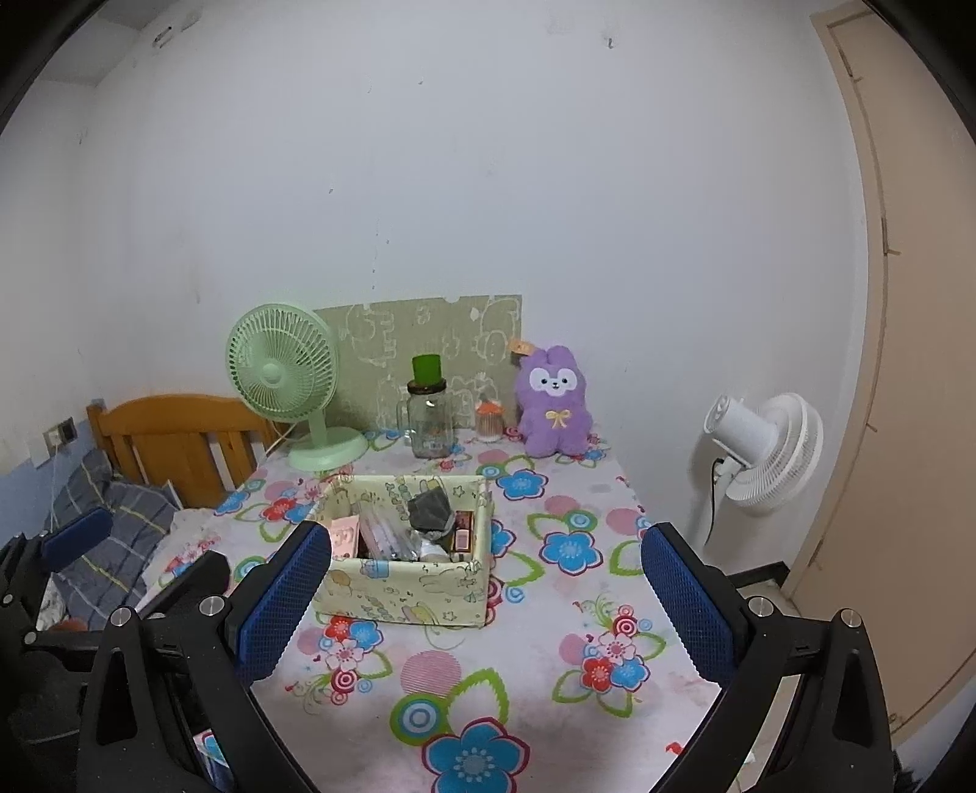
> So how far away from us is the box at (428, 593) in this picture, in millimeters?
320
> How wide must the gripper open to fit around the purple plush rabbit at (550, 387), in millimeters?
122
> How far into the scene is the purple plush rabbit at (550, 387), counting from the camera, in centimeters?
68.0
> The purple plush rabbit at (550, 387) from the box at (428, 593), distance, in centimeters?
45.5
